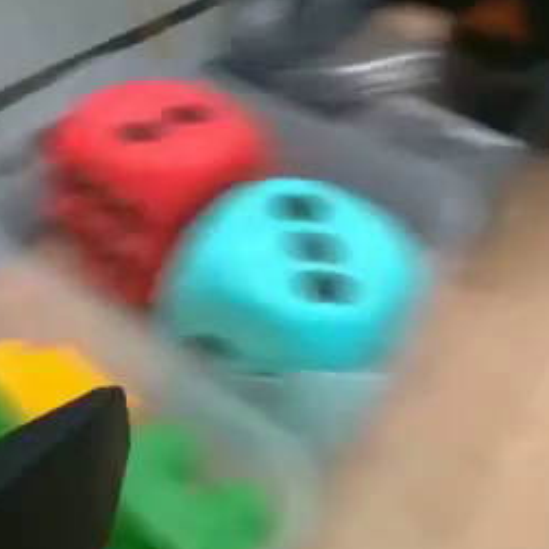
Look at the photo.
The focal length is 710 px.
(1) Please tell me the depth of the teal die at (293, 284) as seen from the camera. In cm, please. Number only.
Solution: 25.6
(2) Please tell me the depth of the red die at (157, 142) as seen from the camera. In cm, please. Number only.
Solution: 30.0
(3) Please check if the teal die at (293, 284)'s width goes beyond 4 cm. Reply YES or NO.
Solution: YES
(4) how far is the teal die at (293, 284) from the red die at (157, 142) in real life
In cm, please. Number only.
Solution: 9.4
